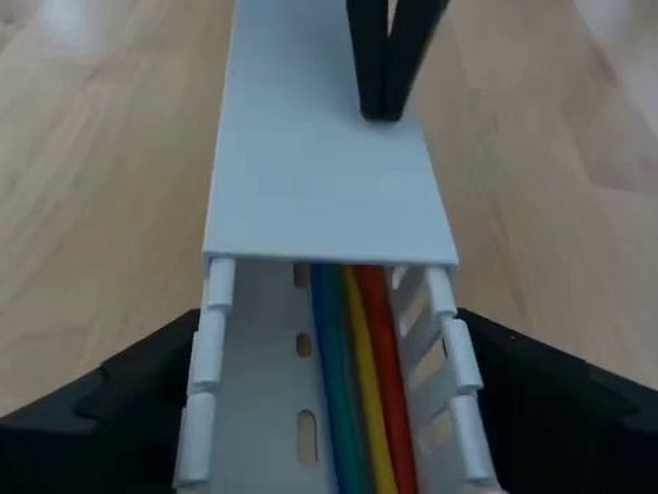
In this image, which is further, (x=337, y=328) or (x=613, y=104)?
(x=613, y=104)

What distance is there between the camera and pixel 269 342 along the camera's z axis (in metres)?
0.121

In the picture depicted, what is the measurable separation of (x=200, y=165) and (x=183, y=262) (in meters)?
0.041

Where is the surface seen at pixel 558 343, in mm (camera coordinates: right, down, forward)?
(68, 29, 136)

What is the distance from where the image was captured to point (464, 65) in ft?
0.725

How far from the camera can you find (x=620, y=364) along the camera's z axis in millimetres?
136

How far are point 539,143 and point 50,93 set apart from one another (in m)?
0.199

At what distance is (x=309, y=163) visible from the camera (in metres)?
0.112

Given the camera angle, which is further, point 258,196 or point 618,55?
point 618,55

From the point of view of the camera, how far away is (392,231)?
0.335 feet

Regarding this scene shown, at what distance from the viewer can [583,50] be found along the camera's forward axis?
248mm

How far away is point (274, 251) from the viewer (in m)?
0.092

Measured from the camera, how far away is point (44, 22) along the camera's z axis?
19.0 cm

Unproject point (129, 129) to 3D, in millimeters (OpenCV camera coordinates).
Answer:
(-74, -44, 159)

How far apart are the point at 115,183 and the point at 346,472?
11.3cm

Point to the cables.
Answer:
(370,391)

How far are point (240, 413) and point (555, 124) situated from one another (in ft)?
0.595
